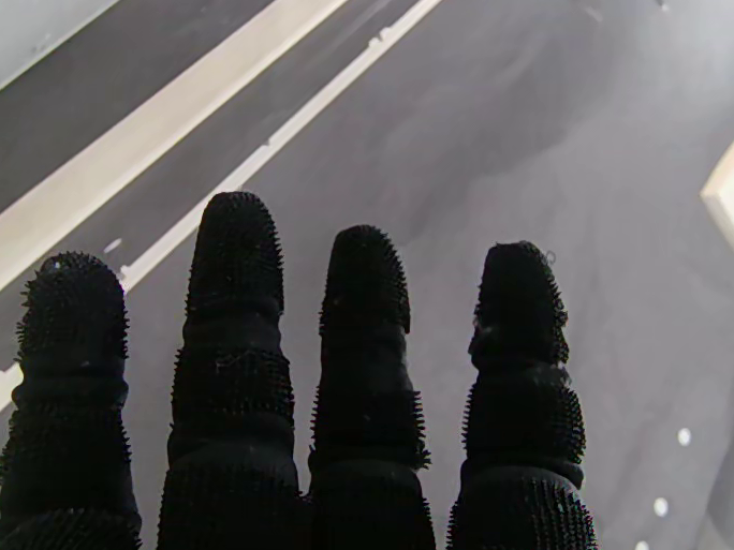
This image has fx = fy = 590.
Prompt: In this image, which is closer: the point at (x=326, y=157) or the point at (x=527, y=159)?
(a) the point at (x=527, y=159)
(b) the point at (x=326, y=157)
Response: b

Prompt: Estimate the real-world distance between the point at (x=546, y=137) and the point at (x=326, y=157).
(a) 157mm
(b) 269mm
Response: b

Prompt: Less than 1200mm from the camera: is that where the point at (x=425, y=88) is?
(a) Yes
(b) No
Response: a

